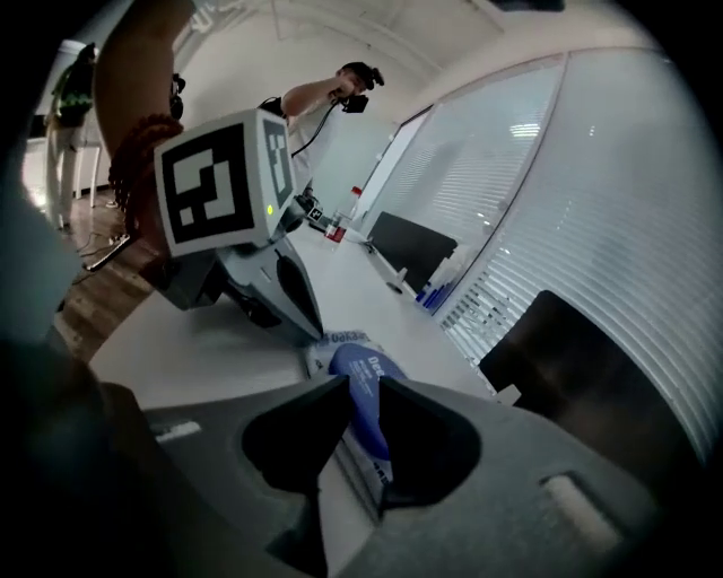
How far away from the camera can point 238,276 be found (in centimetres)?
8.4

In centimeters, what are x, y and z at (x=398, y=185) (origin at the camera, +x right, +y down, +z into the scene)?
(25.7, -74.6, 111.8)

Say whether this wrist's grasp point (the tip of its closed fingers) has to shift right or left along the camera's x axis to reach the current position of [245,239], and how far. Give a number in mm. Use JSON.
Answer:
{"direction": "left", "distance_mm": 45}

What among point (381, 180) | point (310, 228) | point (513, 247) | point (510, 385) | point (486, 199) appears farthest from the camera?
point (381, 180)

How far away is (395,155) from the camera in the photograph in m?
1.523

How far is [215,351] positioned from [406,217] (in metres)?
1.004

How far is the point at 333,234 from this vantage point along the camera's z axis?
529 mm

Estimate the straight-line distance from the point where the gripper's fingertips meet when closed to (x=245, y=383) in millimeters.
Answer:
98

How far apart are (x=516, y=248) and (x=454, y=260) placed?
0.595 ft

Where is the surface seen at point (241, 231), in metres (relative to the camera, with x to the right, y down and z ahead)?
(-0.053, -0.025, 0.064)

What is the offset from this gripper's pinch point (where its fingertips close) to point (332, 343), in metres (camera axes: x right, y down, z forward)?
(-0.028, 0.012, 0.085)

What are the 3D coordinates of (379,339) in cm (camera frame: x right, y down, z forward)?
(2.7, 8.6, 28.1)

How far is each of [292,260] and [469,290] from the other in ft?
1.673

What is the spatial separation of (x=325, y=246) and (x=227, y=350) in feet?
1.518

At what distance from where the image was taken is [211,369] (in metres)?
0.108

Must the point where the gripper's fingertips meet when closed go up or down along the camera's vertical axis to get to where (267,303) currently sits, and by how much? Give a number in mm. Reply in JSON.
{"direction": "up", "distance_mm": 43}

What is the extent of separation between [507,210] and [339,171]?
83.03 inches

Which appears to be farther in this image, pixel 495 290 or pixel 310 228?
pixel 310 228

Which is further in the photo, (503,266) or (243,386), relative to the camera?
(503,266)

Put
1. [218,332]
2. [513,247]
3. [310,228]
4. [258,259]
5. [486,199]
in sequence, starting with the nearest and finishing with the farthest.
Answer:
[258,259]
[218,332]
[513,247]
[486,199]
[310,228]

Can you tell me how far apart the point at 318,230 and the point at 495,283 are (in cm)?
69.1

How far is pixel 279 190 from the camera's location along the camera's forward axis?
0.273 ft

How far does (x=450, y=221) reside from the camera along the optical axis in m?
0.632

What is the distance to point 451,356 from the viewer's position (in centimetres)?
35.4

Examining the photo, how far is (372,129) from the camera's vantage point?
1719 mm

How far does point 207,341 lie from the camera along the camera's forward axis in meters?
0.125

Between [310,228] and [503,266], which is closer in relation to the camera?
[503,266]
